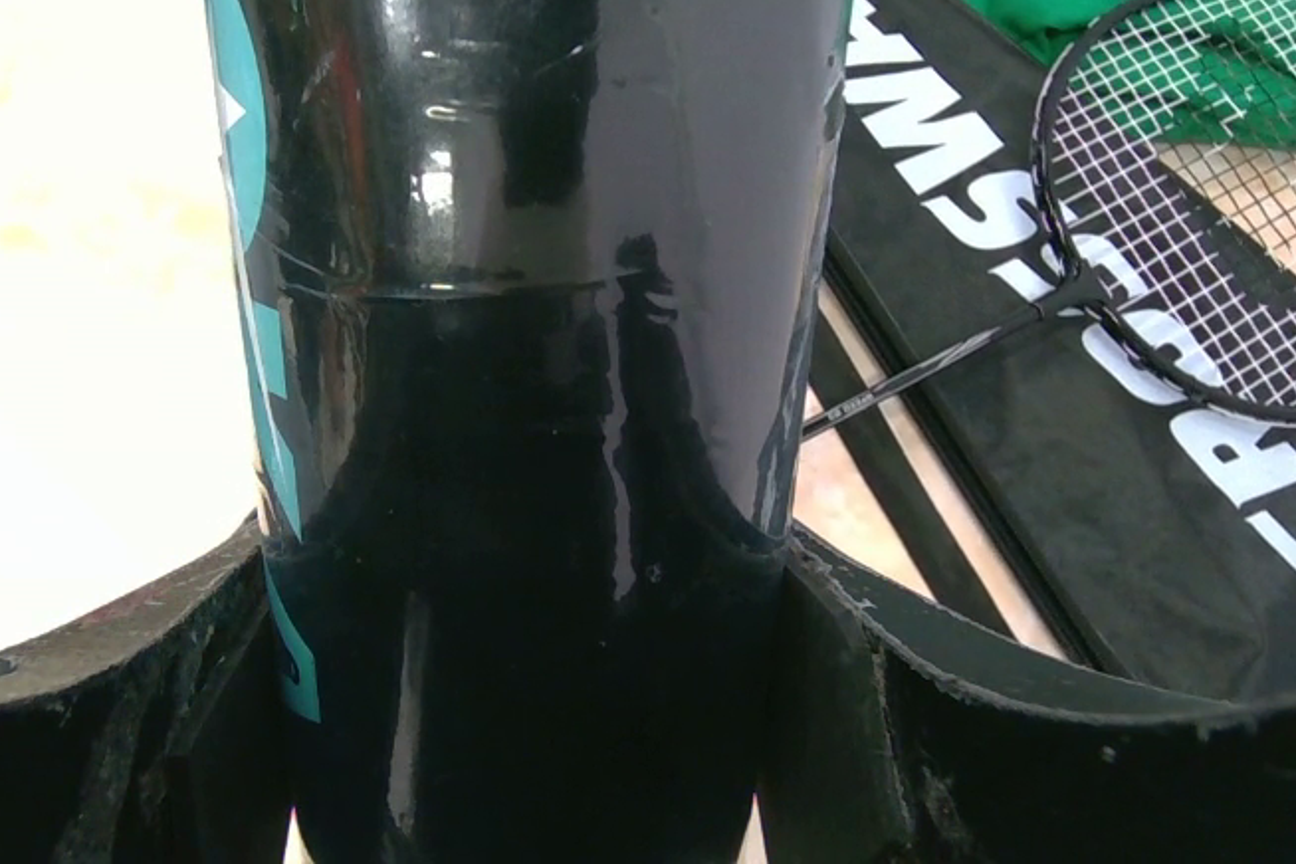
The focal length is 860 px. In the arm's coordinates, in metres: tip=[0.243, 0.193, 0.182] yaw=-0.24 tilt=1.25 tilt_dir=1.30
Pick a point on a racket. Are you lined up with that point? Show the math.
Racket: pixel (1217, 100)
Spot straight below the gripper: (532, 512)
Offset right in the picture: about 0.308 m
Offset up in the picture: about 0.225 m
Picture right, in the arm's axes = (cos(yaw), sin(yaw)) = (cos(-0.24), sin(-0.24)) = (0.971, -0.238)
Picture up, in the arm's axes = (-sin(yaw), cos(yaw)) = (0.238, 0.971)
Move = offset right * picture right + offset up * picture up = 0.308 * (0.971, -0.238) + 0.225 * (0.238, 0.971) = (0.353, 0.145) m
Goal = tip + move = (0.243, 0.193) + (0.353, 0.145) = (0.596, 0.338) m
Length of the move = sqrt(0.353^2 + 0.145^2) = 0.382 m
Lined up (within 0.02 m)? 0.382 >= 0.02, so no
